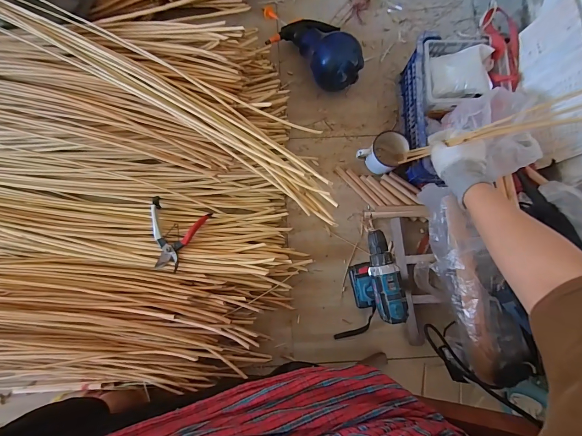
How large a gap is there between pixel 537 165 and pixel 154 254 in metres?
0.91

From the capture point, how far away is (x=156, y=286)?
687 mm

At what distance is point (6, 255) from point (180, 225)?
42.1 cm

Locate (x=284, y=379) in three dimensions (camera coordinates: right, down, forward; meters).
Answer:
(-0.009, 0.214, 0.395)

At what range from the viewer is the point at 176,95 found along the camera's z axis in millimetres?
624

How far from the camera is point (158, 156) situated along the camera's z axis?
27.48 inches

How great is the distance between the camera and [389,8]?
34.38 inches

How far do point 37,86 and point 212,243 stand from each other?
0.52 m

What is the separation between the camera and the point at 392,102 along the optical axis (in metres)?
0.85

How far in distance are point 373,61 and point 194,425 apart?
934mm

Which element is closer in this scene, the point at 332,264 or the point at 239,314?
the point at 239,314

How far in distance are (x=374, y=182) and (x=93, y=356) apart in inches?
31.51

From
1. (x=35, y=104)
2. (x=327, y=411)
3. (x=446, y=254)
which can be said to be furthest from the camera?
(x=35, y=104)

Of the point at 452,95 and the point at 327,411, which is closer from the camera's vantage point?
the point at 327,411

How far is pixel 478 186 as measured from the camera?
0.43 metres

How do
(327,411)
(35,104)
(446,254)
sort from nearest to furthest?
(327,411)
(446,254)
(35,104)

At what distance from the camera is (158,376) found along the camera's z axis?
675 millimetres

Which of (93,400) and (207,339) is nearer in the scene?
(93,400)

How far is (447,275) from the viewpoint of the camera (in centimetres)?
53.1

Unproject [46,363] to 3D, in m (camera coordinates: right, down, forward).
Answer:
(-0.556, 0.332, 0.683)

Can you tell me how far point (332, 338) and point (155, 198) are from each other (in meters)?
0.57

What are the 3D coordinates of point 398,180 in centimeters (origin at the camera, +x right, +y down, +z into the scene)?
(28.5, -9.9, 79.7)

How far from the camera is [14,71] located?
665 millimetres
